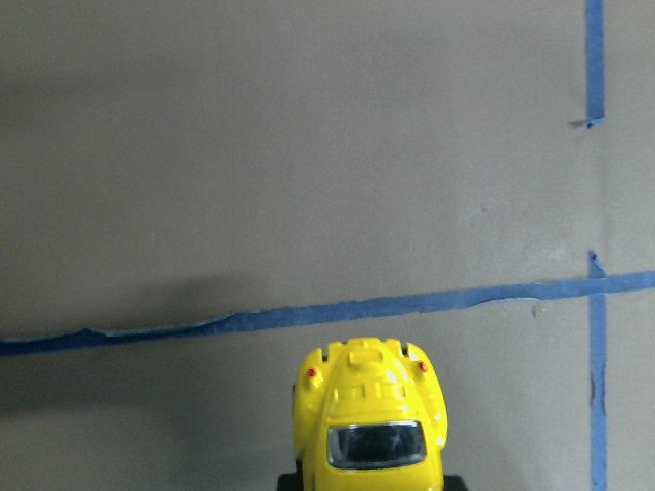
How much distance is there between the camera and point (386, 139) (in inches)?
8.80

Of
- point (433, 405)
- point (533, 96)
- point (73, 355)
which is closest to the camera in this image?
point (433, 405)

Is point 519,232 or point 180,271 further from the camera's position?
point 519,232

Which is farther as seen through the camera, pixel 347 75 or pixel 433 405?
pixel 347 75

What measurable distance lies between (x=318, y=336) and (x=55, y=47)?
0.169 meters

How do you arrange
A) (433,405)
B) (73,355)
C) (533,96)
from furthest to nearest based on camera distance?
(533,96)
(73,355)
(433,405)

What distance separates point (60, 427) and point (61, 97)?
0.143 metres

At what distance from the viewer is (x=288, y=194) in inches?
8.57

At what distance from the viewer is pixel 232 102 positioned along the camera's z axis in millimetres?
210

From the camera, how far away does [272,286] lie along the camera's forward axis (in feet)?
0.721

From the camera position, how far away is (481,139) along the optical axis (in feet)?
0.761

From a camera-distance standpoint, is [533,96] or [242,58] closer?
[242,58]

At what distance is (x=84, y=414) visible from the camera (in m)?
0.209

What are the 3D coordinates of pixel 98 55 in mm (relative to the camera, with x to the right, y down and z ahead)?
(-97, -79, 199)

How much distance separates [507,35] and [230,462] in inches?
9.62

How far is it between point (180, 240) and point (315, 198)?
0.209ft

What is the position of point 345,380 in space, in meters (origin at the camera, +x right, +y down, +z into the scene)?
(0.005, 0.040, 0.137)

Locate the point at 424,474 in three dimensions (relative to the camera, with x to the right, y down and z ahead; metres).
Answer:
(0.025, 0.061, 0.125)

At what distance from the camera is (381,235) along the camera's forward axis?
0.227 m

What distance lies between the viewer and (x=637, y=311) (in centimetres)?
25.6

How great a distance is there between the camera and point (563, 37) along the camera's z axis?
23.5 cm

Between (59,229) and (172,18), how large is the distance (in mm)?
102

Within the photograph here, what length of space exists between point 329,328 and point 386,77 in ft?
0.399
